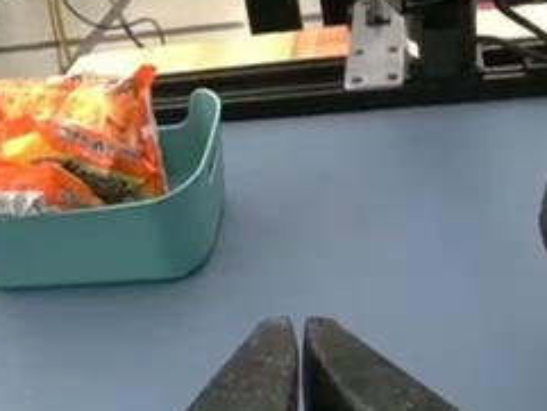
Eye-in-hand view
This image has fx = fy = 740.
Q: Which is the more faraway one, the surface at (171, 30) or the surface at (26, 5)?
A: surface at (26, 5)
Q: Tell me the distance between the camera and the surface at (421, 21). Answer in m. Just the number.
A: 0.605
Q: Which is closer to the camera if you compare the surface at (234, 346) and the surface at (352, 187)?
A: surface at (234, 346)
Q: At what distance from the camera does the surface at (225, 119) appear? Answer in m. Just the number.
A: 0.660
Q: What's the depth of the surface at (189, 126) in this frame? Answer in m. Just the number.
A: 0.558
